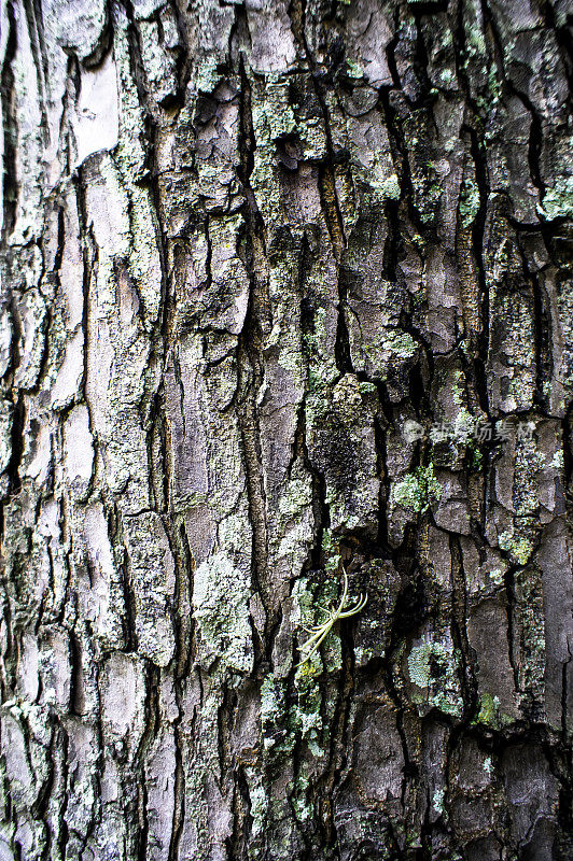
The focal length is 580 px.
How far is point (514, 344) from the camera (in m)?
0.345
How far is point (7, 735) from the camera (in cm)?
37.9
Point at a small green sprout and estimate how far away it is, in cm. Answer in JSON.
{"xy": [330, 622], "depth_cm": 33.1}
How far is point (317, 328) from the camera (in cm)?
33.6
